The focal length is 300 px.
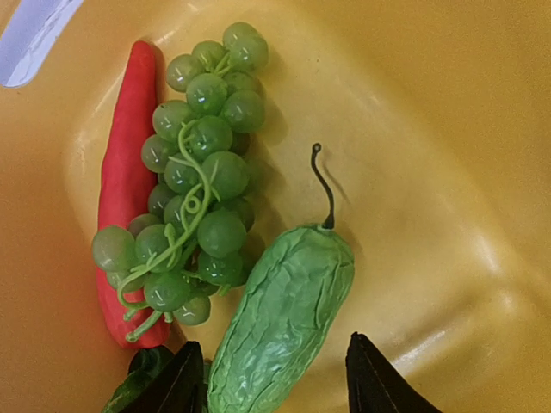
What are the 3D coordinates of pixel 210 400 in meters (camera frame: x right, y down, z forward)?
(-0.028, 0.096, 0.122)

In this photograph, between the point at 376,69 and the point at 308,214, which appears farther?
the point at 308,214

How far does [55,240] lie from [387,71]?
20.1cm

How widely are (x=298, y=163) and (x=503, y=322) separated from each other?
132mm

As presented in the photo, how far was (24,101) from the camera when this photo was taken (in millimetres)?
129

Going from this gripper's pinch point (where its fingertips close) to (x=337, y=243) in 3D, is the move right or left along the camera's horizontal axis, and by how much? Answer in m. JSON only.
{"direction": "right", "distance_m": 0.024}

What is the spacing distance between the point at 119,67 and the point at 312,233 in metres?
0.158

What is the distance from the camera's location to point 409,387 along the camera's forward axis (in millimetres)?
60

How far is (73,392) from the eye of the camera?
102 millimetres

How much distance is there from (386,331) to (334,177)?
0.261ft

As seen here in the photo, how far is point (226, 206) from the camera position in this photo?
116mm

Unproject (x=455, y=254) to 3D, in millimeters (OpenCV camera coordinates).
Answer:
(85, 23, 116)

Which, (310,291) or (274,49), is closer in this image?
(310,291)

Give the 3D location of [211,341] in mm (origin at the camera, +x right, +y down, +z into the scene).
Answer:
(-33, 80, 159)

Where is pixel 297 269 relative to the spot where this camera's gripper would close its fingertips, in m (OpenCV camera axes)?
(0.009, -0.029, 0.009)

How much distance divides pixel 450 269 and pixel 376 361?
7.0cm

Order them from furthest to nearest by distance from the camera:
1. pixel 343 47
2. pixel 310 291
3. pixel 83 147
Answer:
pixel 83 147
pixel 343 47
pixel 310 291

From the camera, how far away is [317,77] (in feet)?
0.432

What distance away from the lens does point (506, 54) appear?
49 mm

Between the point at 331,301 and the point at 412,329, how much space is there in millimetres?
59

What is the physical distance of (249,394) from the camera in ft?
0.361

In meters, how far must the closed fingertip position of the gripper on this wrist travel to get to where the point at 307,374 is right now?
0.067

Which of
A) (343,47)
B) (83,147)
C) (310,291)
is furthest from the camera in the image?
(83,147)

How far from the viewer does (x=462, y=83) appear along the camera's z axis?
72 mm

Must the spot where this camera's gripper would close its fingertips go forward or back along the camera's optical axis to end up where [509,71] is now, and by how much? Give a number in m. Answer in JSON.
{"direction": "back", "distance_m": 0.042}

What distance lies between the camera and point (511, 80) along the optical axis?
2.07 inches
